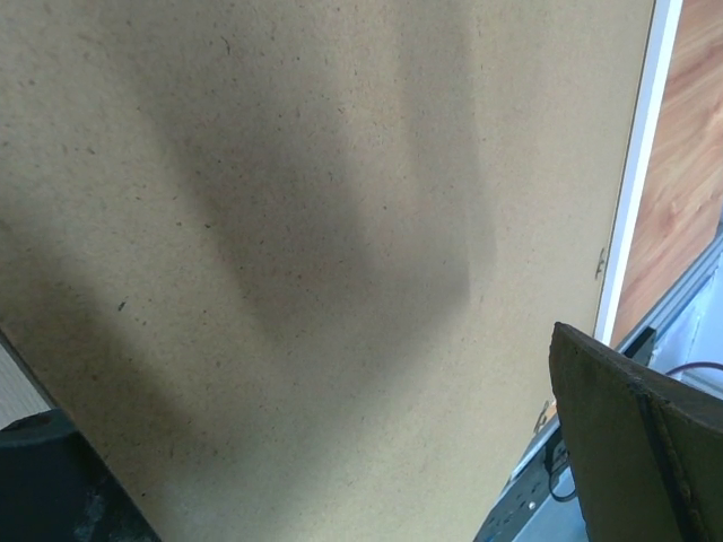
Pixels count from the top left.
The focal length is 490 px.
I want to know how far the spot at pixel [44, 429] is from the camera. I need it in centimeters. It's about 7.6 centimeters away.
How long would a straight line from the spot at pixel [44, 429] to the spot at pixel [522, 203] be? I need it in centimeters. I'd say 21.7 centimeters.
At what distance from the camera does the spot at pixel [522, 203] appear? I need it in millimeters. Its depth is about 242 millimeters.
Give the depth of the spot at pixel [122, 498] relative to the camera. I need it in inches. Estimated at 3.0 inches.
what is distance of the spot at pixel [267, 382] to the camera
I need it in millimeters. It's roughly 176 millimeters from the lens.
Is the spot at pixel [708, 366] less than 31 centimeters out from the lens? No.
